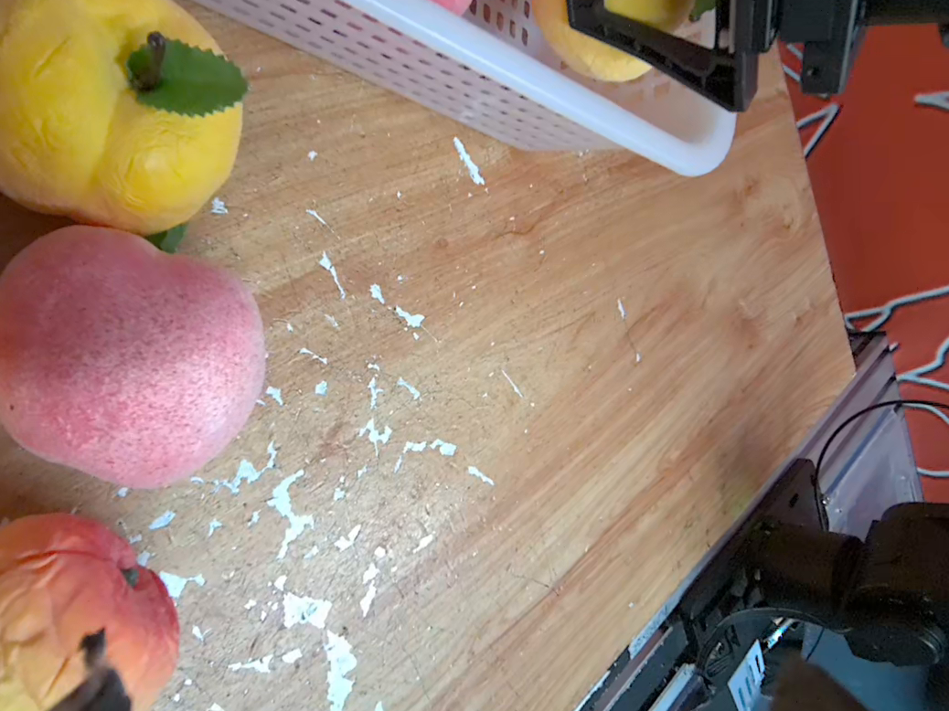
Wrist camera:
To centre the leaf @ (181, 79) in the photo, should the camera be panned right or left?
left
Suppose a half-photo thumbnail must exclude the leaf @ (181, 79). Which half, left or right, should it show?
right
